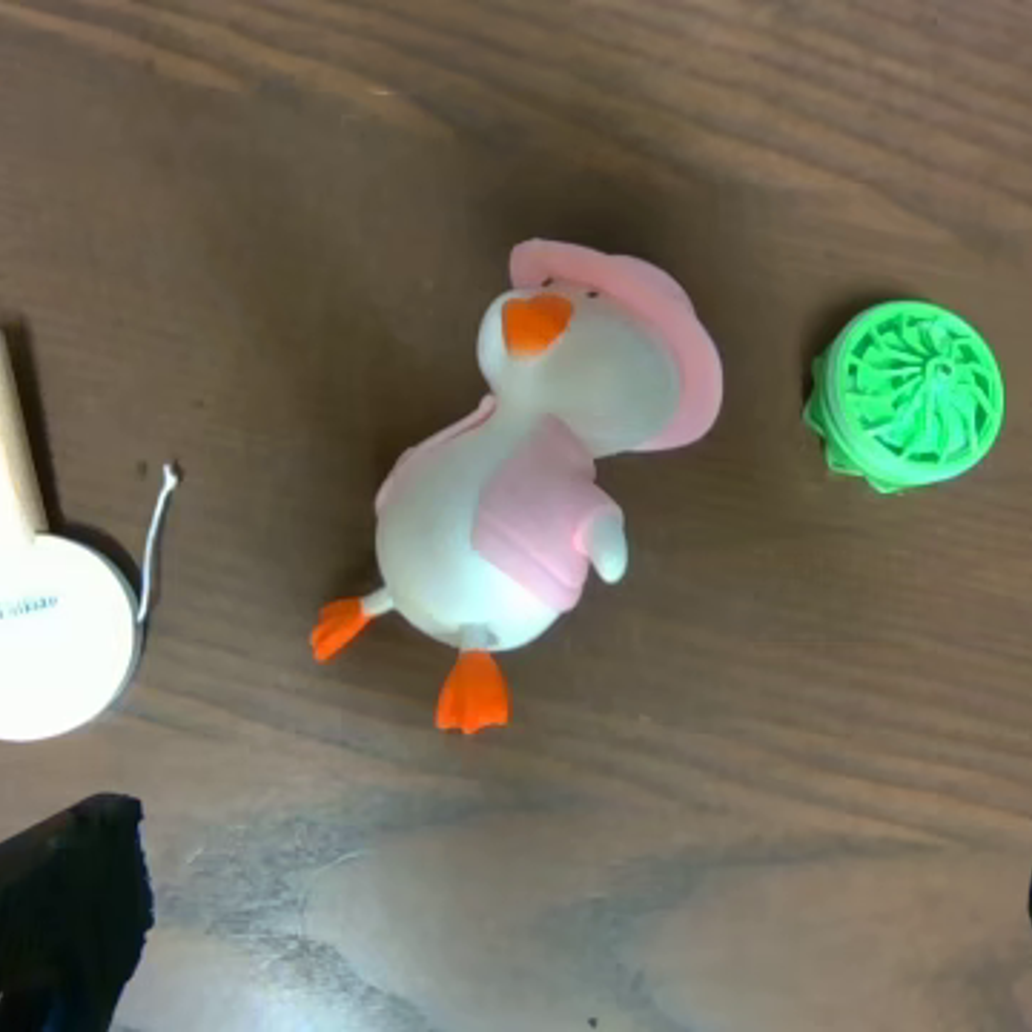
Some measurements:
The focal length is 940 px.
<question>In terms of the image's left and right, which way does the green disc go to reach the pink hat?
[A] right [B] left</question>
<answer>[B]</answer>
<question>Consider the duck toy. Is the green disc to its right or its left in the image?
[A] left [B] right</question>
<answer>[B]</answer>
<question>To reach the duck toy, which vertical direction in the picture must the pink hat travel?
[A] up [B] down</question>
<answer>[B]</answer>
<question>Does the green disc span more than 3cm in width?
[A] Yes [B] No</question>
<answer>[A]</answer>
